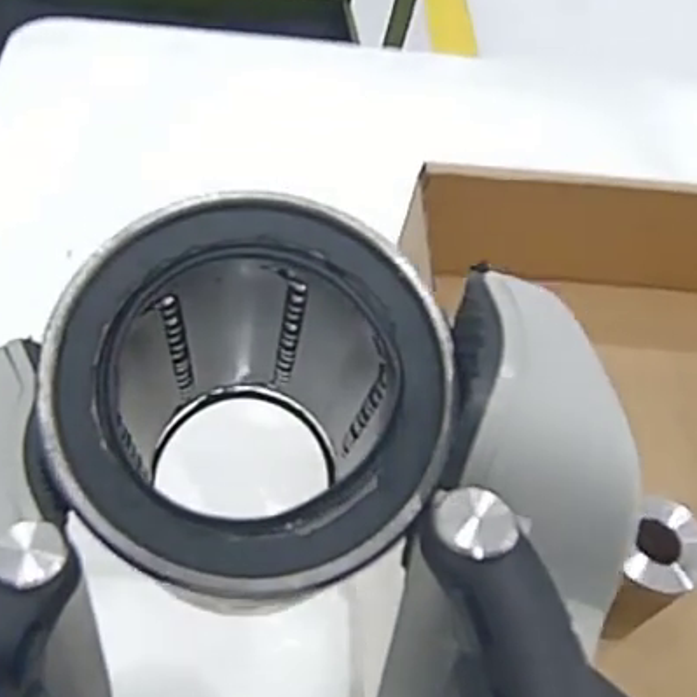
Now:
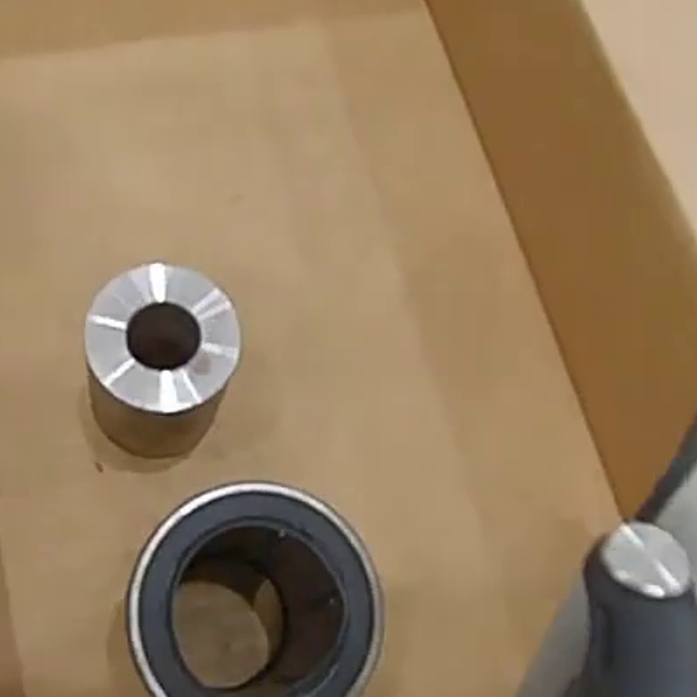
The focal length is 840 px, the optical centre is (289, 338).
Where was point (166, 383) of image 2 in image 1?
[663, 573]
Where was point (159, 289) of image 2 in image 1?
[656, 510]
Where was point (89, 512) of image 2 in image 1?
hidden
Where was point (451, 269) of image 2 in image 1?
out of view
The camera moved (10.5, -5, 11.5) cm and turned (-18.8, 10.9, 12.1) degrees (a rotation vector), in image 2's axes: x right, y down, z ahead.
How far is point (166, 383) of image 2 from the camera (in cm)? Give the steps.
Same point in image 1: (663, 573)
Lens distortion: too large to triangulate
Depth ≈ 19.5 cm
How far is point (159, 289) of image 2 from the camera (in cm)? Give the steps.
Same point in image 1: (656, 510)
Lens distortion: small
Without the rotation = (656, 510) rotated by (18.8, -10.9, -12.1) degrees = (476, 171)
Disparity in x = 476 − 159 = 317 px
Pixels from centre = 476 − 289 = 187 px
Depth = (focal length × move right − pixels from centre × move ahead) / disparity = (840 × 10.5 − 187 × 11.5) / 317 = (8820 − 2150.5) / 317 = 6669.5 / 317 = 21.0 cm
